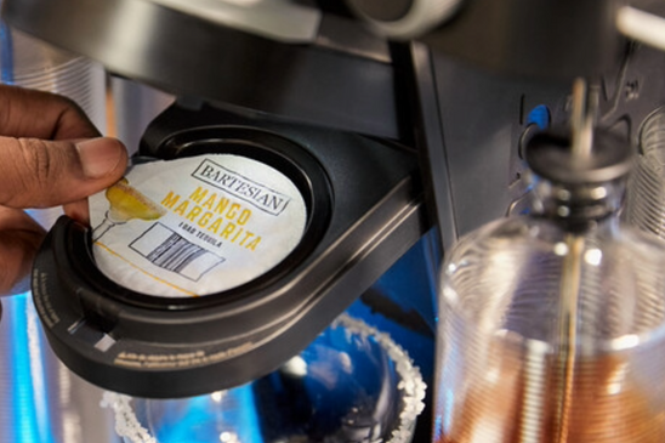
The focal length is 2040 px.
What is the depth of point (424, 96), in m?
0.601
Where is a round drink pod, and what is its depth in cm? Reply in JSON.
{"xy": [195, 223], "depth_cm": 65.1}
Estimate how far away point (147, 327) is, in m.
0.611
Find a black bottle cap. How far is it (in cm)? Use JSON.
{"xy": [575, 164], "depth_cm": 54.1}
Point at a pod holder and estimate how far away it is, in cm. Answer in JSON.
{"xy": [246, 311], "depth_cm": 60.9}
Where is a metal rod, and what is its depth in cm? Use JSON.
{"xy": [583, 119], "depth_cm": 54.5}
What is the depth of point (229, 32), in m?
0.588
